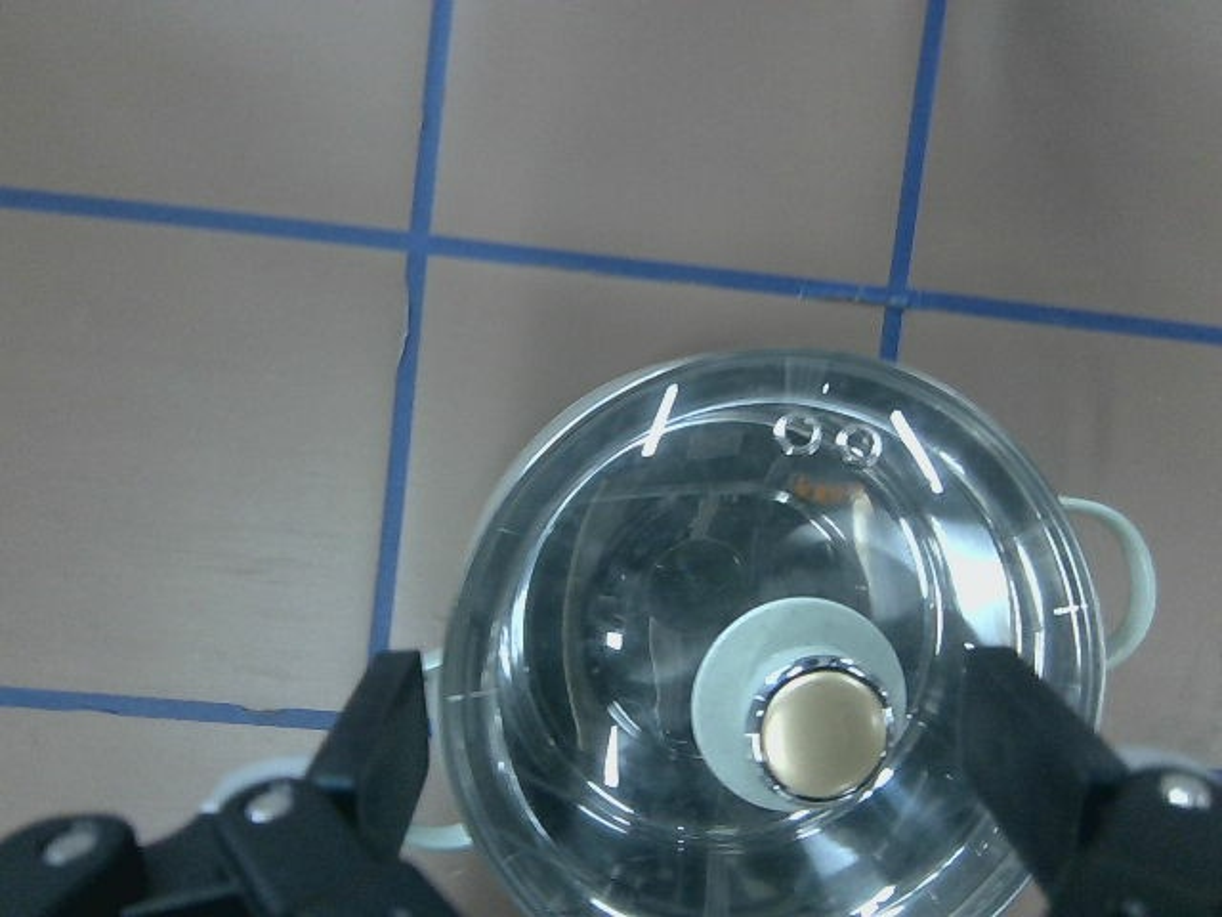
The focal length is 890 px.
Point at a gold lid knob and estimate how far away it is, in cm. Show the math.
Pixel: (825, 728)
Opposite edges: (757, 736), (886, 736)
Span in pixels = 886 − 757 = 129 px
Real span ≈ 3.9 cm
Depth = focal length × real span ÷ span in pixels = 890 × 3.9 ÷ 129 = 26.9 cm
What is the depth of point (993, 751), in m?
0.13
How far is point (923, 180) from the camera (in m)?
0.46
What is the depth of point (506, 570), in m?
0.32
